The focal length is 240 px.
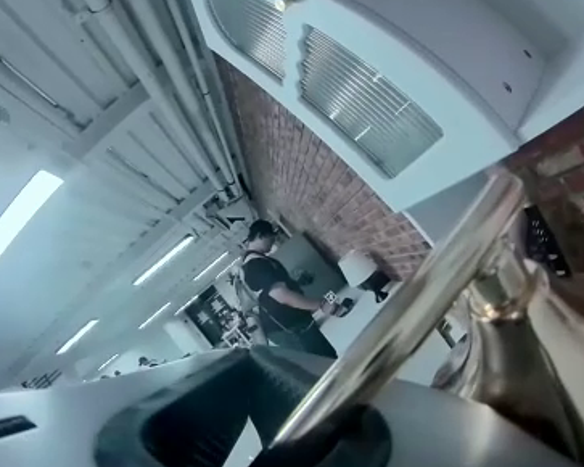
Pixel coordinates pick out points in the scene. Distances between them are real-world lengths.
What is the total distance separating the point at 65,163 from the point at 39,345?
3579 millimetres

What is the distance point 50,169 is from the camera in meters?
0.935

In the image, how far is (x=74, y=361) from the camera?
9.473ft

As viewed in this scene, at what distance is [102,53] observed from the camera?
98.4 cm

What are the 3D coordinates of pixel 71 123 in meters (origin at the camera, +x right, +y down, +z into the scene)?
(-1.483, -0.769, 1.158)

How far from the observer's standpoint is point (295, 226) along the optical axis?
3097 millimetres

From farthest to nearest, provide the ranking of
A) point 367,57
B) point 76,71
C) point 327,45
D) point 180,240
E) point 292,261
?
point 180,240 > point 292,261 > point 76,71 > point 327,45 > point 367,57

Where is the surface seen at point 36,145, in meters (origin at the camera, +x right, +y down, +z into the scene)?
(-1.627, -0.575, 0.991)

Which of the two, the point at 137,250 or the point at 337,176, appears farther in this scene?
the point at 137,250

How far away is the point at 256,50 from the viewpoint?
0.434m

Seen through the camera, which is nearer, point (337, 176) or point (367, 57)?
point (367, 57)

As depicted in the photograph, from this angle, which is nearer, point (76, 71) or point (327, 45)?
point (327, 45)

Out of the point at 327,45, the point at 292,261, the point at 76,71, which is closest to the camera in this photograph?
the point at 327,45

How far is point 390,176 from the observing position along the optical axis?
0.443 meters

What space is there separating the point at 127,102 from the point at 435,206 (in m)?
1.862

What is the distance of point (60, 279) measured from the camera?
7.283 ft

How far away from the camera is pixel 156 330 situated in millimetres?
3584

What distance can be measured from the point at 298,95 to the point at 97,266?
3632 mm

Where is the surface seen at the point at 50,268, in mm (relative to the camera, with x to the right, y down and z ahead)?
(-2728, 428, 1952)

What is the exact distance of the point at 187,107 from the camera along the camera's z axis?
57.95 inches

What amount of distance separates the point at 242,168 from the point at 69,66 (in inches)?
89.23

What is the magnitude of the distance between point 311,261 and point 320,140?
1804mm

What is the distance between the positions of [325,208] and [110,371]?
4.579m
